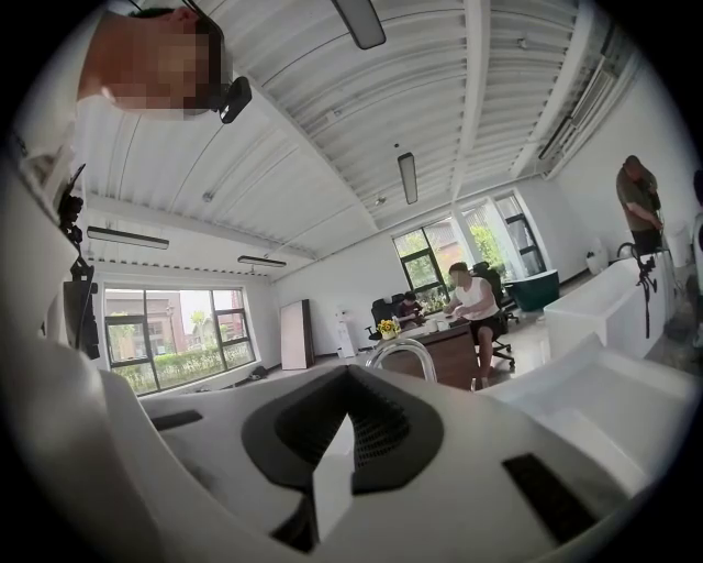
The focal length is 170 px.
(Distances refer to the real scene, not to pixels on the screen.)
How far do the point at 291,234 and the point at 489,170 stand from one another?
4.115 m

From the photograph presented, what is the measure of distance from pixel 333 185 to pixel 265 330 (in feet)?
12.244

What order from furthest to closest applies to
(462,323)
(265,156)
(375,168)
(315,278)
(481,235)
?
(315,278), (481,235), (375,168), (265,156), (462,323)

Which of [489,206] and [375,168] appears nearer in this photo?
[375,168]

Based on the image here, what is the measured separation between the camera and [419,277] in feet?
11.070

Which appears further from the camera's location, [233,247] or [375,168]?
[233,247]

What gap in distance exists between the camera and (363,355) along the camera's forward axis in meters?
3.363

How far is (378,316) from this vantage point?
10.816 ft

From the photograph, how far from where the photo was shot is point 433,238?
334.8 cm

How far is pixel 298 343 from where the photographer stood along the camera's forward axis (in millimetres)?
3690

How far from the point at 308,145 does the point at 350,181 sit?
93.3cm

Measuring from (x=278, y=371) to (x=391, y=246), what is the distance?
3960 millimetres

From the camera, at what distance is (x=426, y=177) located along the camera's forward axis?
2.369 metres

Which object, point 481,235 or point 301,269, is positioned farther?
point 301,269

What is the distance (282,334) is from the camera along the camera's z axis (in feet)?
12.959

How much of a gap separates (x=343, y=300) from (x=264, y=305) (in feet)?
7.112

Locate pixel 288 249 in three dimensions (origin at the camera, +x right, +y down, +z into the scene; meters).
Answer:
(-1.292, -0.619, 3.198)

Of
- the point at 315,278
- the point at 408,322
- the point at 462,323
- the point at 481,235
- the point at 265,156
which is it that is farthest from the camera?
the point at 315,278

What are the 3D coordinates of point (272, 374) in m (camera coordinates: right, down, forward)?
(-1.864, 2.228, 3.375)

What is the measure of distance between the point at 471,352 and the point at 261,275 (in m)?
4.748

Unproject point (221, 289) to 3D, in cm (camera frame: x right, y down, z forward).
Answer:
(-315.3, 24.3, 338.7)

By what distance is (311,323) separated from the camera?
13.318ft

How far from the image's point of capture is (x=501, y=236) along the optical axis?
2.788 m
